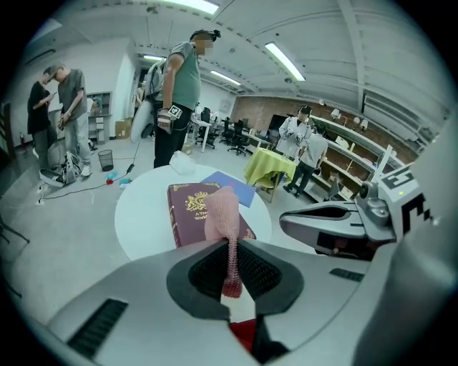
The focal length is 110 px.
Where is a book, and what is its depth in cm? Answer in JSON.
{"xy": [245, 192], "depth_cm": 45.1}
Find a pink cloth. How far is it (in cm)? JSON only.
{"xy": [223, 216], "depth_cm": 10.9}
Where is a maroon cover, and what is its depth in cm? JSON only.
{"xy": [187, 206], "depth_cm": 24.2}
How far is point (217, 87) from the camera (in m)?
4.027
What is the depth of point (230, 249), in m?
0.097
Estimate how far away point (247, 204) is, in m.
0.390
